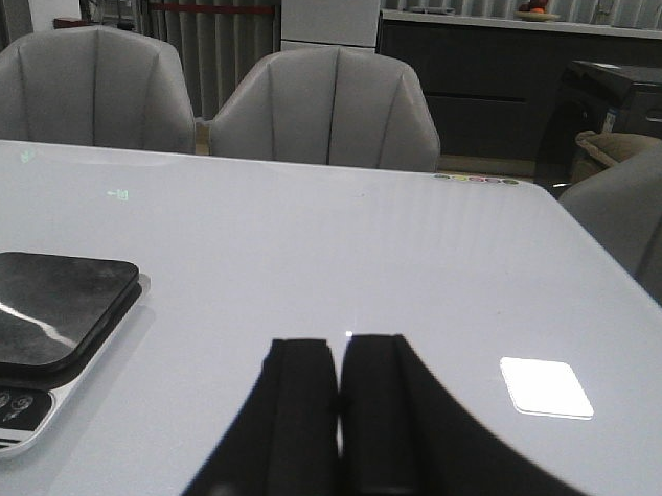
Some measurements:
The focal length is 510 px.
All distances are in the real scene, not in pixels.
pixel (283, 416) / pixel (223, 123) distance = 1035 mm
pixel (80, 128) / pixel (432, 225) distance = 873 mm
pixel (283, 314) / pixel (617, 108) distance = 1571 mm
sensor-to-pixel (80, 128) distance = 1149 mm
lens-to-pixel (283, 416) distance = 88 mm
